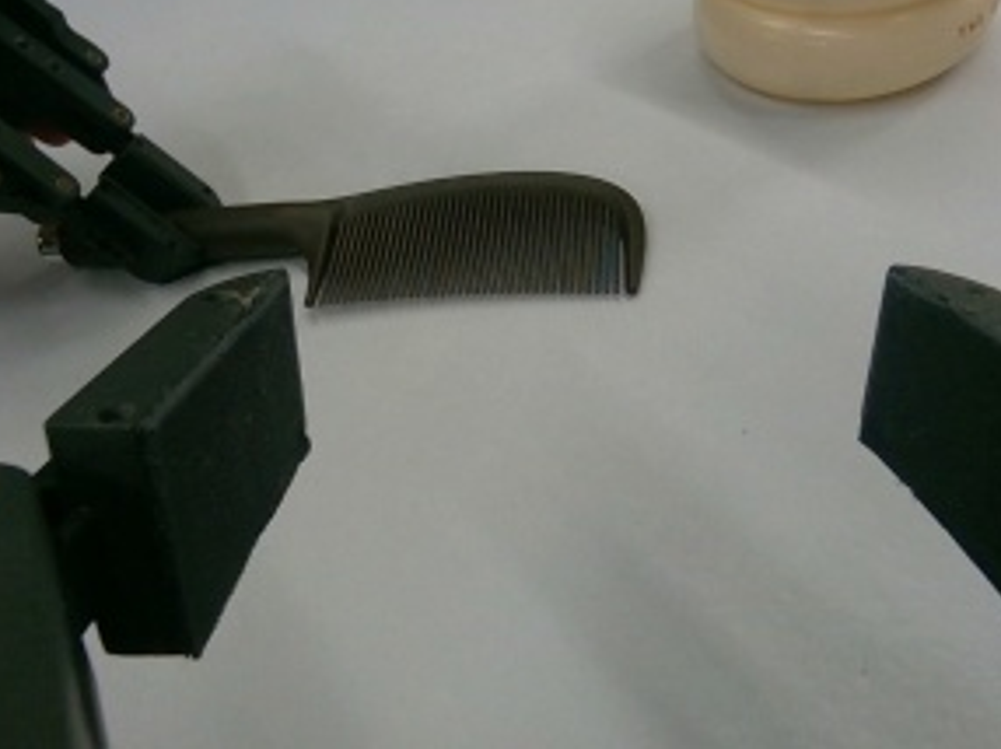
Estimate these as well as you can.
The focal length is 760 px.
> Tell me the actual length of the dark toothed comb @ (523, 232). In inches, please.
Best guess, 5.9 inches.
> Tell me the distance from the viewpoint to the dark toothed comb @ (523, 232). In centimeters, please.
I'd estimate 24.5 centimeters.
